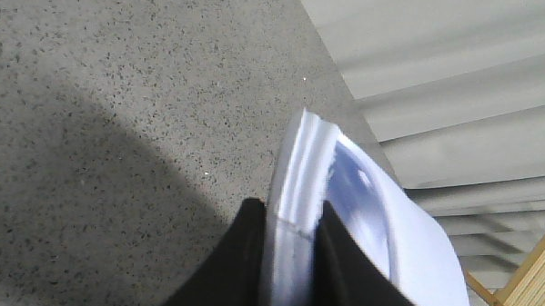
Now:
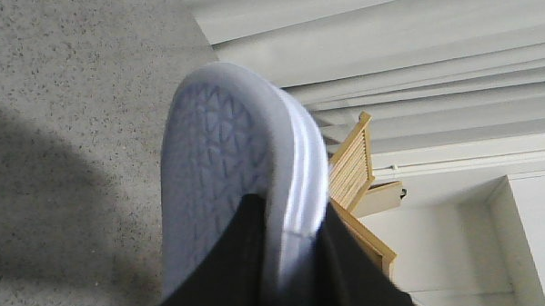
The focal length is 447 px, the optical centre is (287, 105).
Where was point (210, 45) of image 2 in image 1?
[378, 142]
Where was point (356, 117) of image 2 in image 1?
[543, 223]
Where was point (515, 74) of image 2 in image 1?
out of view
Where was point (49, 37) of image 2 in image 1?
[257, 146]
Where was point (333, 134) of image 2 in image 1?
[516, 242]
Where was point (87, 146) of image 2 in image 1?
hidden
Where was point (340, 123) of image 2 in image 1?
[523, 229]
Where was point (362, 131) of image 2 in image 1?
out of view
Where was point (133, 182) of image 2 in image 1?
hidden
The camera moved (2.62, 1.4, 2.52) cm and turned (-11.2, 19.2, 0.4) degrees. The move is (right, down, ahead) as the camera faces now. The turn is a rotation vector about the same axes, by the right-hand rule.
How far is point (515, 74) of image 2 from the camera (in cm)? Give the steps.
In image 1: out of view, so can't triangulate
Estimated depth ≈ 99.0 cm
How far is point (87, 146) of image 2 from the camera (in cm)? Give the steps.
In image 1: hidden, so can't triangulate
Estimated depth ≈ 39.7 cm
